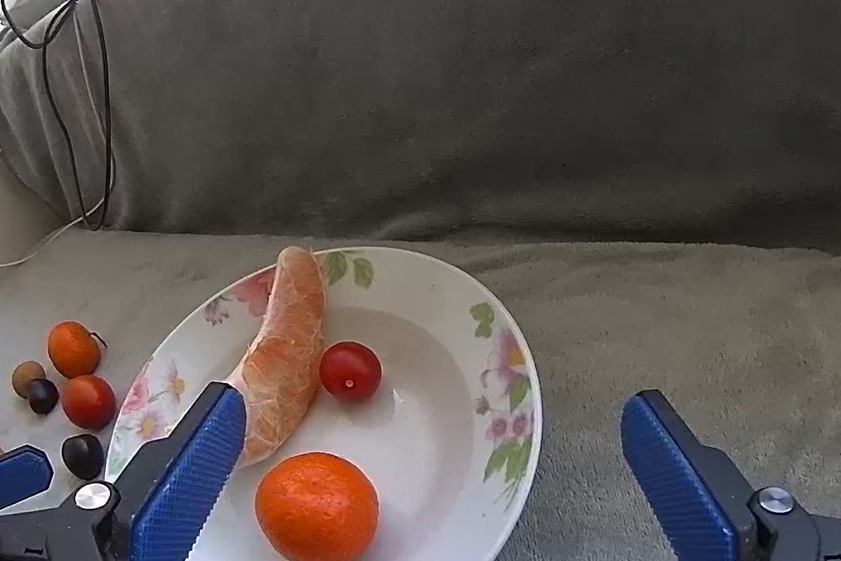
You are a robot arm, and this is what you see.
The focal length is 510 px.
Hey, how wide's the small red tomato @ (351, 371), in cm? 2.5
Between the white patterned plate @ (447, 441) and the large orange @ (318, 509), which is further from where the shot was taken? white patterned plate
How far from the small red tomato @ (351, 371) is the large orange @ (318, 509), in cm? 6.5
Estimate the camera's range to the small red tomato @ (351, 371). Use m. 0.198
